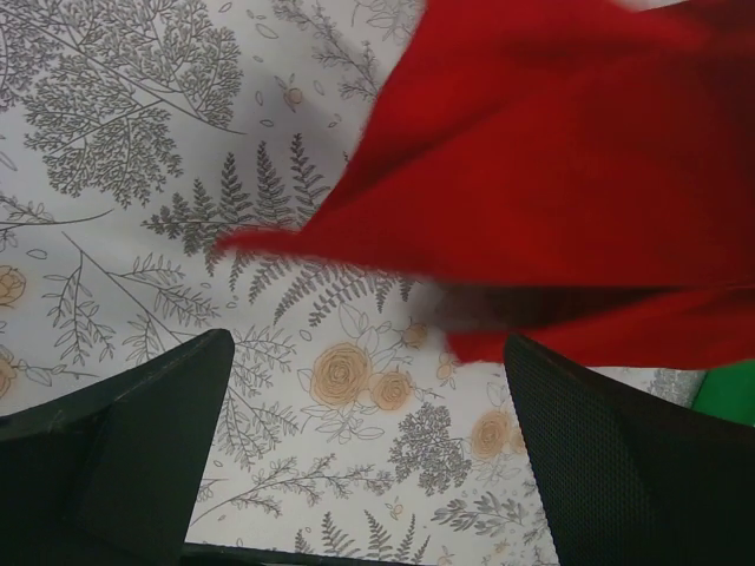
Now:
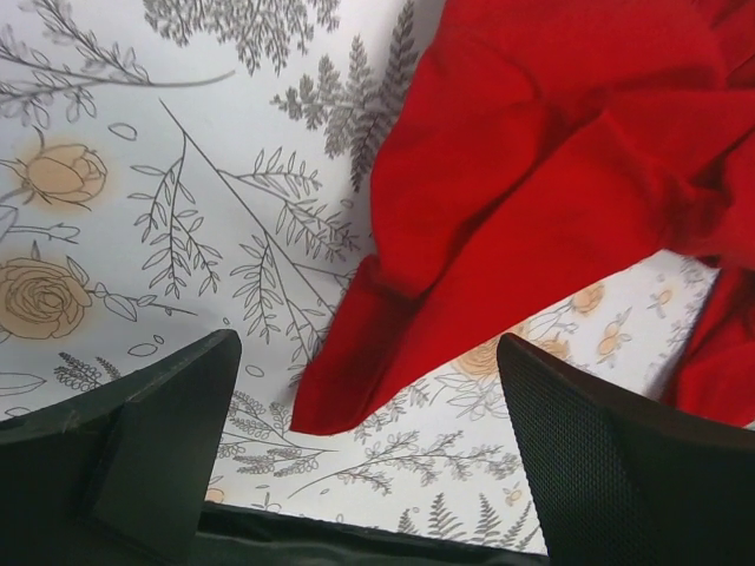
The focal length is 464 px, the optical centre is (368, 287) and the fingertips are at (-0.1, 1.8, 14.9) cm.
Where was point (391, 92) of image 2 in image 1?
[226, 209]
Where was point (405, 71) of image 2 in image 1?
[234, 195]
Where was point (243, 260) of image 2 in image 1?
[131, 332]
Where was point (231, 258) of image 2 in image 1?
[122, 332]
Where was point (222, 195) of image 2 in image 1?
[111, 288]
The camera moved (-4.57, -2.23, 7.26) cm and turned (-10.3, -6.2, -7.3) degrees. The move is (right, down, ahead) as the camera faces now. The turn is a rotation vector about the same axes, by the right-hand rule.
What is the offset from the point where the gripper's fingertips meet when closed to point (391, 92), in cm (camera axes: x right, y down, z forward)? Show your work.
Same point in image 1: (226, 209)
Lens distortion: small
With the camera's turn undone = (226, 209) rotated by (10.3, 6.2, 7.3) degrees = (290, 108)
Shift in x = 290 − 391 = -101 px
Pixels from centre = 290 − 368 = -78 px
Depth = (focal length × move right − pixels from centre × move ahead) / shift = (464 × (-4.57) − (-78) × 7.26) / (-101) = (-2120.48 − (-566.28)) / (-101) = -1554.2 / (-101) = 15.4 cm
Right of the camera = (x − centre x) × depth / focal length = (391 − 368) × 15.4 / 464 = 0.8 cm
Down from the camera = (y − centre y) × depth / focal length = (92 − 287) × 15.4 / 464 = -6.5 cm
From the fingertips = (right, down, depth) − fingertips = (0.8, -6.5, 15.4) − (-0.1, 1.8, 14.9) = (0.9, -8.3, 0.5) cm
Between the fingers? no
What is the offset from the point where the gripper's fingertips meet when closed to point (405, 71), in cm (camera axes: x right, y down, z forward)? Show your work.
Same point in image 1: (234, 195)
Lens distortion: small
With the camera's turn undone = (234, 195) rotated by (10.3, 6.2, 7.3) degrees = (299, 94)
Shift in x = 299 − 405 = -106 px
Pixels from centre = 299 − 368 = -69 px
Depth = (focal length × move right − pixels from centre × move ahead) / shift = (464 × (-4.57) − (-69) × 7.26) / (-106) = (-2120.48 − (-500.94)) / (-106) = -1619.54 / (-106) = 15.3 cm
Right of the camera = (x − centre x) × depth / focal length = (405 − 368) × 15.3 / 464 = 1.2 cm
Down from the camera = (y − centre y) × depth / focal length = (71 − 287) × 15.3 / 464 = -7.1 cm
From the fingertips = (right, down, depth) − fingertips = (1.2, -7.1, 15.3) − (-0.1, 1.8, 14.9) = (1.3, -8.9, 0.4) cm
Between the fingers? no
